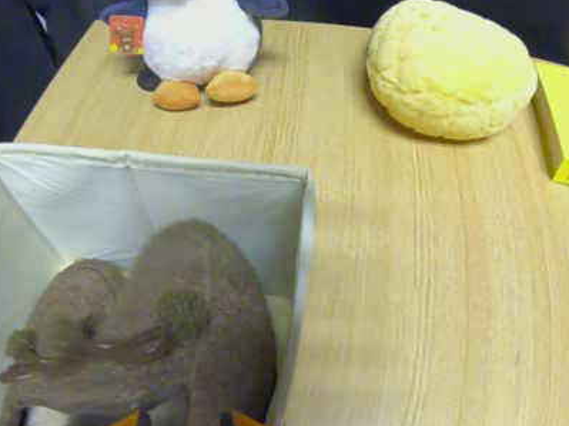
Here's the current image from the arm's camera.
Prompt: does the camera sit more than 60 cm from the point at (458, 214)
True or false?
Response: false

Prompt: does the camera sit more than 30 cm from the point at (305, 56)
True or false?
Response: true

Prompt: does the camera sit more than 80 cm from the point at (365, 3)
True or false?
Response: false

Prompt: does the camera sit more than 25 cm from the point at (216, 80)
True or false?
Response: true

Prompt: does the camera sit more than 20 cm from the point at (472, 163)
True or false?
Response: true

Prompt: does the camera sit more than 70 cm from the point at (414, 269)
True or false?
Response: false

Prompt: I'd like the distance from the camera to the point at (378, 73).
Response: 43.5 cm

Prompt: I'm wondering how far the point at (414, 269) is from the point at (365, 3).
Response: 47.1 cm

